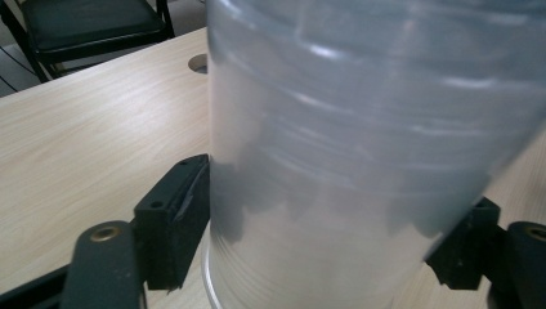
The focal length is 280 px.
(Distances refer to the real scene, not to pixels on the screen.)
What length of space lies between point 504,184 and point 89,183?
366 millimetres

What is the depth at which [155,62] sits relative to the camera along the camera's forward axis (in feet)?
1.144

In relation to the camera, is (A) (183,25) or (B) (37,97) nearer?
(B) (37,97)

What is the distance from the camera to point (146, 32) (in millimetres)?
905

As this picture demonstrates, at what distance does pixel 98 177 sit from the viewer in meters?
0.230

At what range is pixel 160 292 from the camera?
177 mm

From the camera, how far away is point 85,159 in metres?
0.241

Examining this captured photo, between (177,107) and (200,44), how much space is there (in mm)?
139

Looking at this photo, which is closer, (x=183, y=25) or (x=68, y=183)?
(x=68, y=183)

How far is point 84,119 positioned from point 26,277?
5.97 inches

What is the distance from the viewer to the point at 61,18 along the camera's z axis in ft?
2.862

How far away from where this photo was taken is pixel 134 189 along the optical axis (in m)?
0.224

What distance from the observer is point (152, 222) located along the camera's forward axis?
0.067 meters

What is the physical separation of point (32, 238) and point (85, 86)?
0.179m

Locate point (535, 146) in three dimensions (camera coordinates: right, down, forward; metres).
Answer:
(0.280, -0.009, 0.297)

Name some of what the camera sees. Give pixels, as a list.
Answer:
- clear plastic cup [348,160]

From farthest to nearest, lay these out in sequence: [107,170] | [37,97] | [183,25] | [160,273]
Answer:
[183,25] → [37,97] → [107,170] → [160,273]

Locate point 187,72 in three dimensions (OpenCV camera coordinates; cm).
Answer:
(-10.4, -10.0, 33.9)
